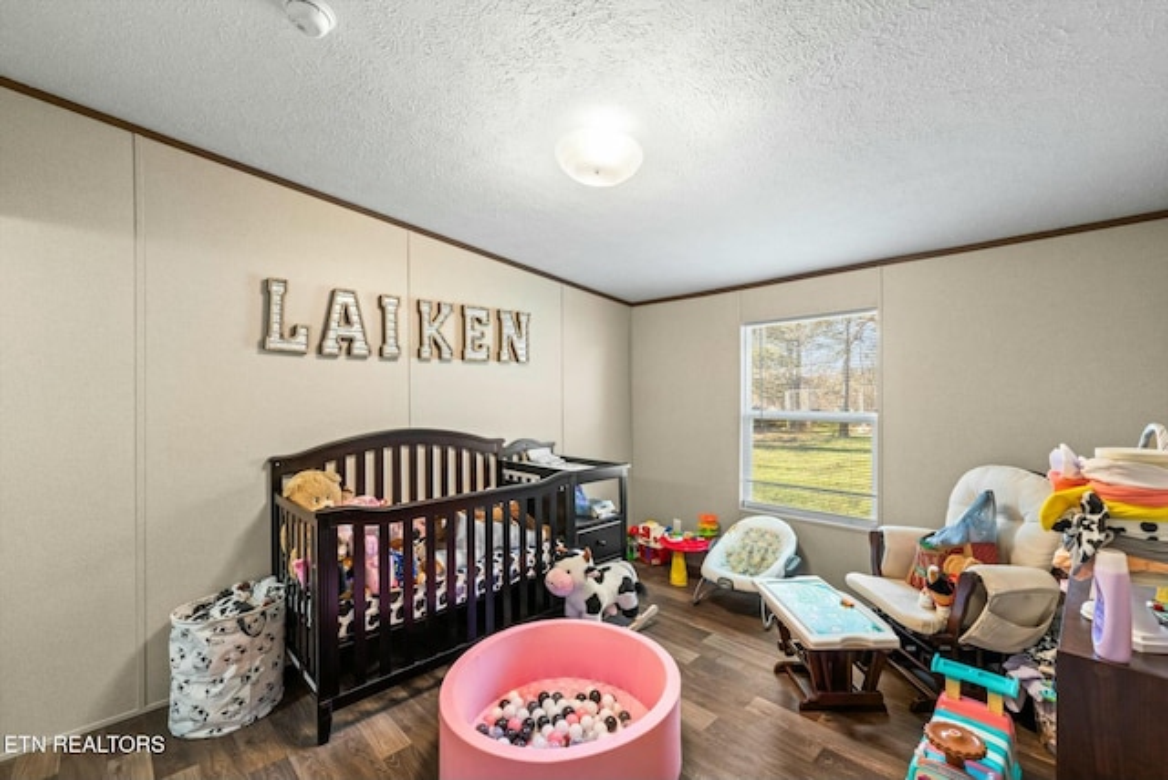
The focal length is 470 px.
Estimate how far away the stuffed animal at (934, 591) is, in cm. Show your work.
Endpoints: (938, 566), (925, 609)
Real span ~ 20.7 cm
Apparent span = sqrt((938 - 925)**2 + (609 - 566)**2) = 45 px
Depth = focal length * real span / apparent span = 470 * 20.7 / 45 = 216.2 cm
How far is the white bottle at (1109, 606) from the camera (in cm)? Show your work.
Endpoints: (1111, 548), (1111, 662)
Real span ~ 23.7 cm
Apparent span = 662 - 548 = 114 px
Depth = focal length * real span / apparent span = 470 * 23.7 / 114 = 97.7 cm
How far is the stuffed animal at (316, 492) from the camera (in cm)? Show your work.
Endpoints: (282, 490), (343, 491)
Real span ~ 29.5 cm
Apparent span = sqrt((343 - 282)**2 + (491 - 490)**2) = 61 px
Depth = focal length * real span / apparent span = 470 * 29.5 / 61 = 227.3 cm
